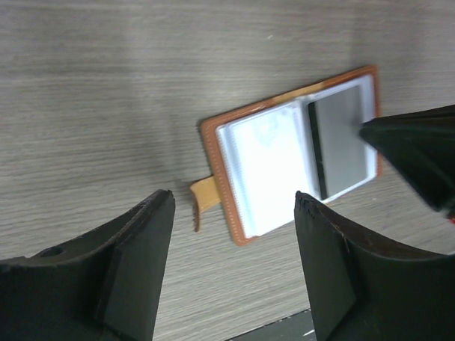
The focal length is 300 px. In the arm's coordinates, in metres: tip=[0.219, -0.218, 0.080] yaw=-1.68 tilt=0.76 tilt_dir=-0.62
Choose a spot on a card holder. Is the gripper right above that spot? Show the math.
Card holder: at (213, 191)
Spot straight below the gripper: (196, 170)
Offset right in the picture ~ 0.012 m
Offset up in the picture ~ -0.016 m
Picture right, in the arm's axes = (cos(yaw), sin(yaw)) = (cos(-1.68), sin(-1.68)) = (-0.109, -0.994)
Picture up, in the arm's axes = (-sin(yaw), cos(yaw)) = (0.994, -0.109)
Move = offset right * picture right + offset up * picture up = 0.012 * (-0.109, -0.994) + (-0.016) * (0.994, -0.109) = (-0.017, -0.010) m
Goal = tip + move = (0.219, -0.218) + (-0.017, -0.010) = (0.202, -0.228) m
Distance to move = sqrt((-0.017)**2 + (-0.010)**2) = 0.01972 m
Lined up (within 0.02 m)? 0.01972 < 0.02, so yes
